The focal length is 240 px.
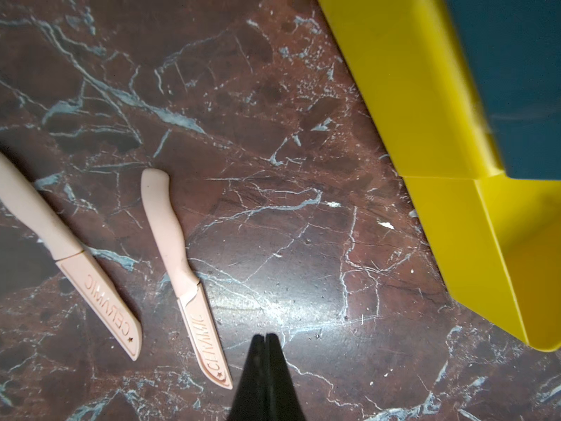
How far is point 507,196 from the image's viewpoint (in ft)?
0.72

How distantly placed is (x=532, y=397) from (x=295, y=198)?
1.066ft

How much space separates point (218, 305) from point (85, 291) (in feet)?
0.31

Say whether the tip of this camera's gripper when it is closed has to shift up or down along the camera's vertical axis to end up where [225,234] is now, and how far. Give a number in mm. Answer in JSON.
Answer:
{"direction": "up", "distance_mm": 33}

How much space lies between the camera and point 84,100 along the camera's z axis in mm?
146

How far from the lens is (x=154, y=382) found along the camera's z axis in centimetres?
18.1

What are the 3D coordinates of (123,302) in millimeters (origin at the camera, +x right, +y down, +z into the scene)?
(-114, 63, 164)

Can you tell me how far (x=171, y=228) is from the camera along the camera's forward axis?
16.3 cm

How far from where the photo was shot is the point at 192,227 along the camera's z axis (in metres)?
0.17

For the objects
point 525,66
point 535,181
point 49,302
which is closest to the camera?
point 525,66

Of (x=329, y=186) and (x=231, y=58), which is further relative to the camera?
(x=329, y=186)

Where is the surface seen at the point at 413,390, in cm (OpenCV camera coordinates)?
(12.4, 15.9, 23.3)

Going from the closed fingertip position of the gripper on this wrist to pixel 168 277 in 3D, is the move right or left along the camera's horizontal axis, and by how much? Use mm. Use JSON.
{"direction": "left", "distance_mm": 78}

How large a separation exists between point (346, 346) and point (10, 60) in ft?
1.02

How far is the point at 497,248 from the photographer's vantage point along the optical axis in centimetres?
14.7

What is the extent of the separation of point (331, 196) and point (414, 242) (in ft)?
0.28

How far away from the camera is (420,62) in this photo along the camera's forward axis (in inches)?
4.74

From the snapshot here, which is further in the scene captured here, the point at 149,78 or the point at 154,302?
the point at 154,302

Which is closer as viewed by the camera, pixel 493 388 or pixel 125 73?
pixel 125 73

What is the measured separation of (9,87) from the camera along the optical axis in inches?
5.36

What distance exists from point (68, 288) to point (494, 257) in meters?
0.28

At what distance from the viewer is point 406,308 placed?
21.9 cm

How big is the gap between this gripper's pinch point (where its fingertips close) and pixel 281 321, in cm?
10.7

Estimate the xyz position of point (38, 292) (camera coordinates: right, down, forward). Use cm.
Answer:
(-17.2, 5.5, 15.5)

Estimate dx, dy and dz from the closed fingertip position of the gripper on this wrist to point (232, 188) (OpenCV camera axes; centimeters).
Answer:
(-2.9, -6.6, 7.8)

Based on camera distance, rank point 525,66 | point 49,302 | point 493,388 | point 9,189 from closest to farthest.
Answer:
point 525,66, point 9,189, point 49,302, point 493,388

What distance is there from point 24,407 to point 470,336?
38.0 centimetres
